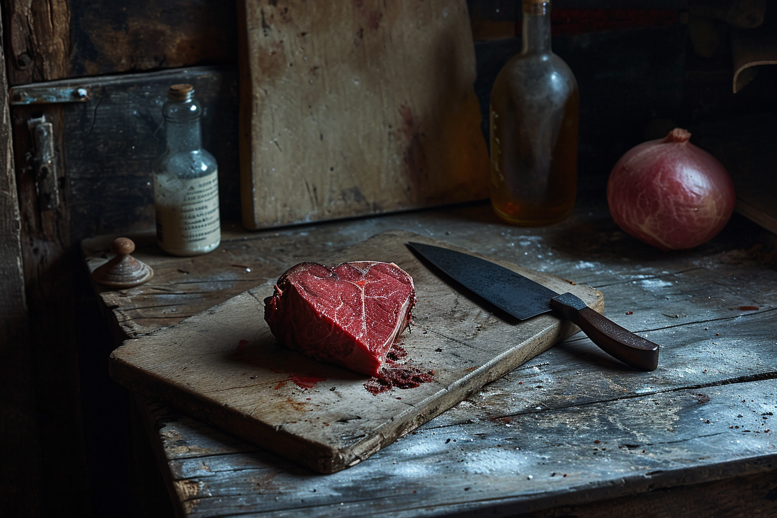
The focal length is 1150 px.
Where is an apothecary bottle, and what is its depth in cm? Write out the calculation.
Pixel: (185, 181)
Edges: (180, 85), (189, 254)
Size in pixels = √((189 − 180)² + (254 − 85)²) = 169 px
True size ≈ 15.2 cm
Depth = focal length × true size ÷ size in pixels = 1150 × 15.2 ÷ 169 = 103.4 cm
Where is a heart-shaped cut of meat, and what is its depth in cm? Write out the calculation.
Pixel: (342, 311)
Edges: (264, 314), (411, 307)
Size in pixels = √((411 − 264)² + (314 − 307)²) = 147 px
True size ≈ 10.9 cm
Depth = focal length × true size ÷ size in pixels = 1150 × 10.9 ÷ 147 = 85.3 cm
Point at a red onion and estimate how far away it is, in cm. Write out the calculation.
Pixel: (670, 193)
Edges: (609, 181), (733, 206)
Size in pixels = √((733 − 609)² + (206 − 181)²) = 126 px
True size ≈ 11.4 cm
Depth = focal length × true size ÷ size in pixels = 1150 × 11.4 ÷ 126 = 104.0 cm
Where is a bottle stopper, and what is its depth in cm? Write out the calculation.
Pixel: (123, 267)
Edges: (92, 278), (140, 261)
Size in pixels = √((140 − 92)² + (278 − 261)²) = 51 px
True size ≈ 4.5 cm
Depth = focal length × true size ÷ size in pixels = 1150 × 4.5 ÷ 51 = 101.5 cm
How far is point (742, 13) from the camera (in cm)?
111.8
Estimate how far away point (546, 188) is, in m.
1.13
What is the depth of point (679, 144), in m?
1.05
